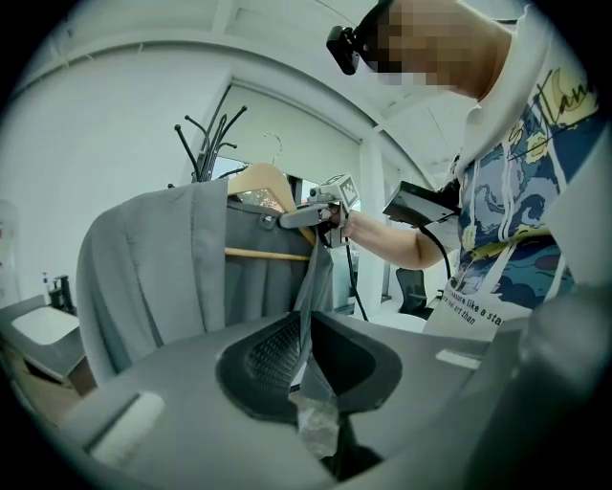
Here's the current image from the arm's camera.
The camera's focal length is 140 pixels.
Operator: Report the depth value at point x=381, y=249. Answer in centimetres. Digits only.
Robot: 36.9
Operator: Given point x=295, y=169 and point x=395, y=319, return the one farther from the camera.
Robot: point x=395, y=319
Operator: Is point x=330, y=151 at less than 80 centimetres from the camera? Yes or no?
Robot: no
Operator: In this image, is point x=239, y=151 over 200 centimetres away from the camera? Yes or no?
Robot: no
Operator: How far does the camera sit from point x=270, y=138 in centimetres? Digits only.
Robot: 97.1
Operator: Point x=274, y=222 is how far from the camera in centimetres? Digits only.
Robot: 24.7
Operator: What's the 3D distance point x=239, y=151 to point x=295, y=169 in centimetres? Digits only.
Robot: 44.2
